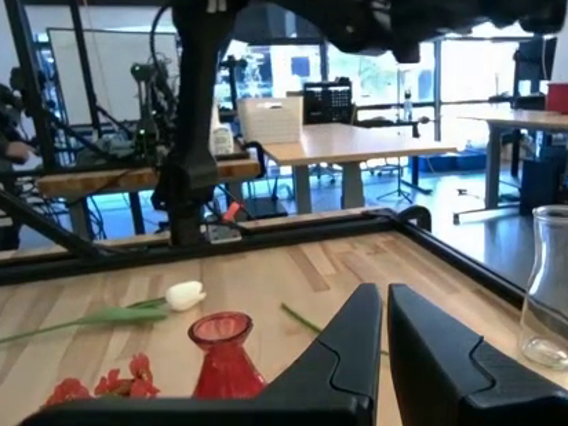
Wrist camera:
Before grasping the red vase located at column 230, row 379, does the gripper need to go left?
yes

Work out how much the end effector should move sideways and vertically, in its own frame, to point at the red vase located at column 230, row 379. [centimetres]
9 to the left / 14 down

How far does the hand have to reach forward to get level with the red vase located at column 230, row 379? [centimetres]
15

